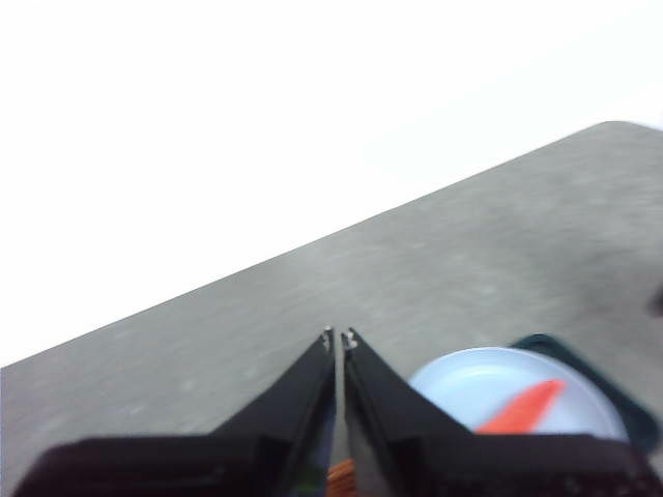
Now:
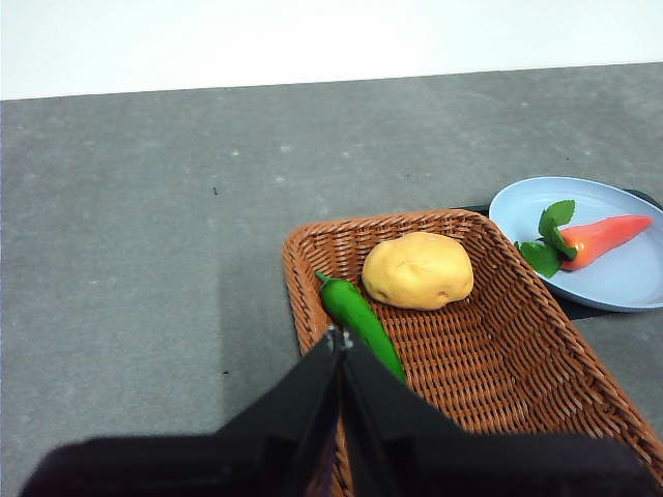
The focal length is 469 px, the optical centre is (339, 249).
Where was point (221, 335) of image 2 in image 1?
out of view
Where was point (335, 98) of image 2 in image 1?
[236, 296]
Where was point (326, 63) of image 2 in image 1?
[221, 261]
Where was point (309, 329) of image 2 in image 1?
out of view
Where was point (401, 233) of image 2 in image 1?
out of view
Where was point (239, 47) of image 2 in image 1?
[128, 279]
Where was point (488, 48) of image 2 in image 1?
[372, 196]
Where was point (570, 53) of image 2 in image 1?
[450, 173]
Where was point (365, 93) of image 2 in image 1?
[265, 280]
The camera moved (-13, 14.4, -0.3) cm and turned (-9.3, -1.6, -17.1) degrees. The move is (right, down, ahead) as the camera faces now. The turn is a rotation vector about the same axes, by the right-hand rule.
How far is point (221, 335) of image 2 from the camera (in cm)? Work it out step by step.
Match in image 1: out of view, so can't triangulate
Depth by eye ~ 39.7 cm
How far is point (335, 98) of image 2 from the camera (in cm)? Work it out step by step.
Match in image 1: (236, 296)
Lens distortion: small
With the camera's turn undone = (236, 296) rotated by (9.3, 1.6, 17.1) degrees = (251, 190)
Parallax in y = 190 - 98 = 92 px
Pixels from centre = 190 - 249 = -59 px
Depth = (focal length * move down - pixels from centre * move ahead) / parallax = (469 * 14.4 - (-59) * (-0.3)) / 92 = (6753.6 - 17.7) / 92 = 6735.9 / 92 = 73.2 cm
